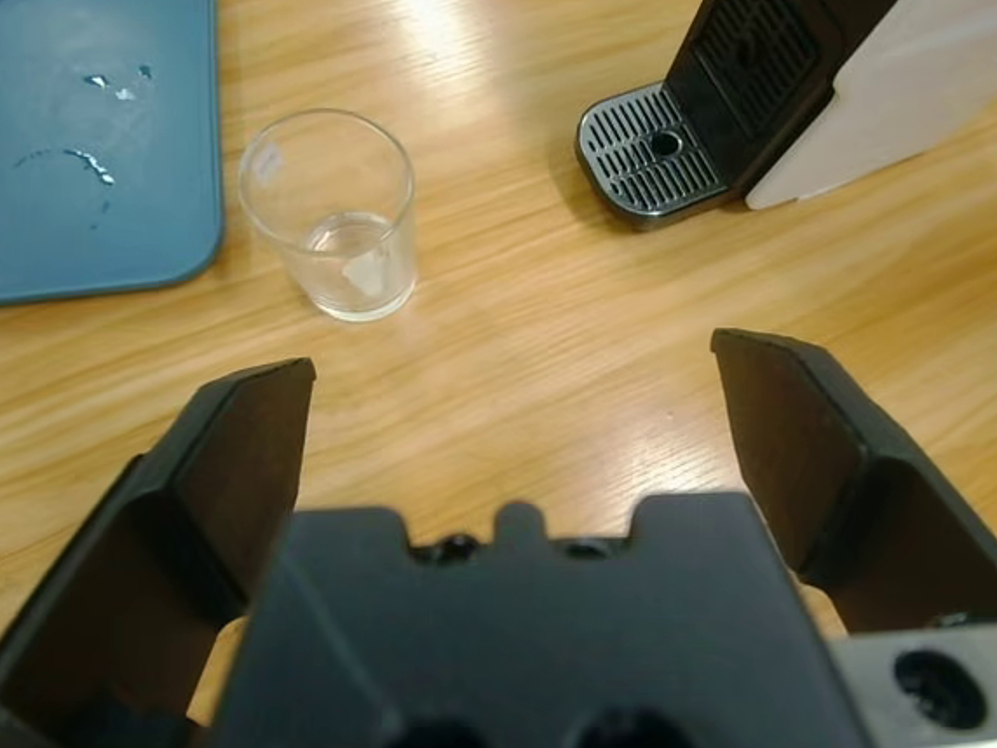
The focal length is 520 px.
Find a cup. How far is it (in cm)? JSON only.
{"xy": [325, 180], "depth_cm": 28.0}
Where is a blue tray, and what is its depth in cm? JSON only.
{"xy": [81, 156], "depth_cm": 29.4}
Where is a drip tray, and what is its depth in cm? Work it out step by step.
Pixel: (645, 163)
Opposite edges: (608, 100), (678, 213)
Span in the image = √((678 − 608)² + (213 − 100)²) = 133 px
Actual span ≈ 8.3 cm
Distance from the camera = focal length × actual span ÷ span in the image = 520 × 8.3 ÷ 133 = 32.5 cm
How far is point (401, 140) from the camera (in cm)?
32.4
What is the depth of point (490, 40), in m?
0.350
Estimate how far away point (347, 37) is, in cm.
33.7
